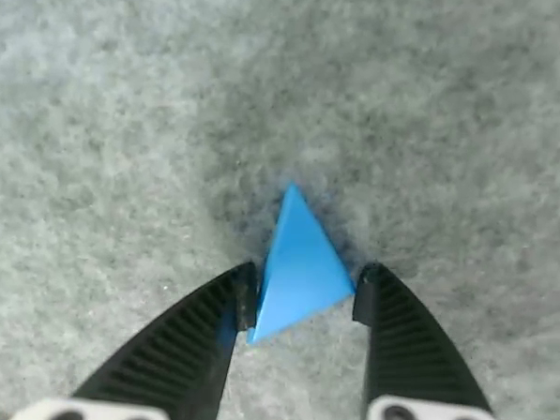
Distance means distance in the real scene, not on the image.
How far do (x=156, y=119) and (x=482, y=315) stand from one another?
0.348ft

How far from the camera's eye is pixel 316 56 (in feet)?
0.333

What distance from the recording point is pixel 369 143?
10.7 centimetres

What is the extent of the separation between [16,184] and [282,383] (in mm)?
97

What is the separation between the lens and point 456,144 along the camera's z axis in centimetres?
10.6

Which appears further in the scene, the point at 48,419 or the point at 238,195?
the point at 238,195

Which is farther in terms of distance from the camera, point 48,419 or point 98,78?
point 98,78

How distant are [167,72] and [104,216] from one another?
43mm

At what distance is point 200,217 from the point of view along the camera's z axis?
0.117m

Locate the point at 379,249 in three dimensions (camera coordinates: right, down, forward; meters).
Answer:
(0.028, 0.011, 0.117)

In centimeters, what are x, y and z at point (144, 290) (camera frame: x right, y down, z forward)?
(-4.0, 2.4, 12.6)

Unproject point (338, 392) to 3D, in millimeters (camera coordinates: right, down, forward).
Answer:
(18, 58, 135)

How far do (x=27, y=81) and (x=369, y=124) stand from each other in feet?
0.284

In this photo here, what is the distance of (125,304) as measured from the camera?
0.128 meters

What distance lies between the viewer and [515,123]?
0.337 feet

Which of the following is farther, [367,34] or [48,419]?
[367,34]

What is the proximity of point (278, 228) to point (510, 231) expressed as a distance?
62mm

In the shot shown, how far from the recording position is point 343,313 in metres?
0.125

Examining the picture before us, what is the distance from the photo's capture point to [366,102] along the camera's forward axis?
0.341 ft

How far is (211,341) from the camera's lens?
0.095 meters

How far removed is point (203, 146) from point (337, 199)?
38mm
